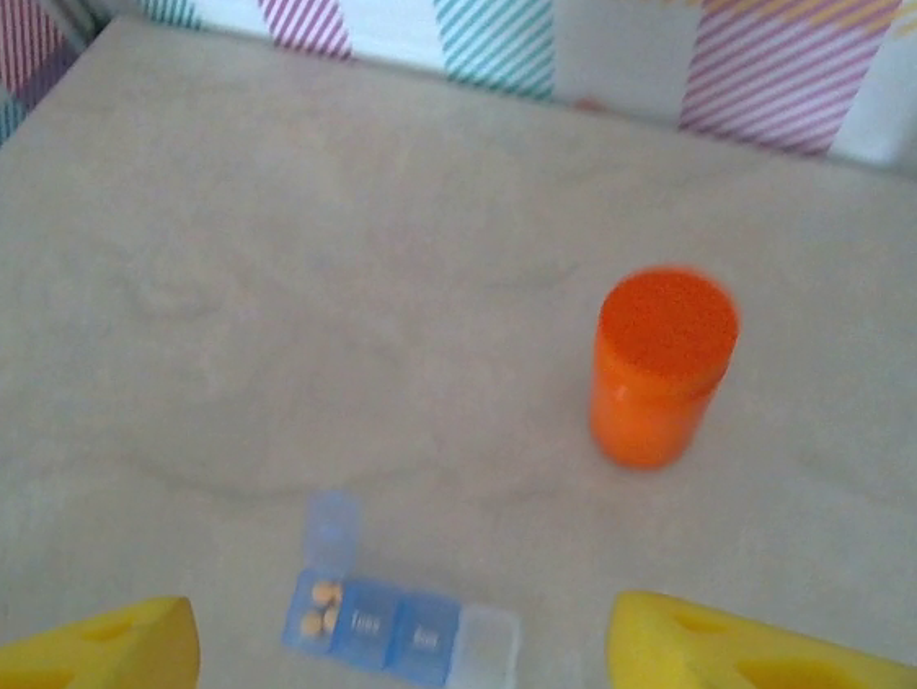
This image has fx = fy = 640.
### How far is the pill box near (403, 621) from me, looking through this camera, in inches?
12.1

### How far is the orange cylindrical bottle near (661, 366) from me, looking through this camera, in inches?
9.4

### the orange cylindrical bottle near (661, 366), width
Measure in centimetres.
4.9

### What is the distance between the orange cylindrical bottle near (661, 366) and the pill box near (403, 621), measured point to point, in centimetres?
16.7

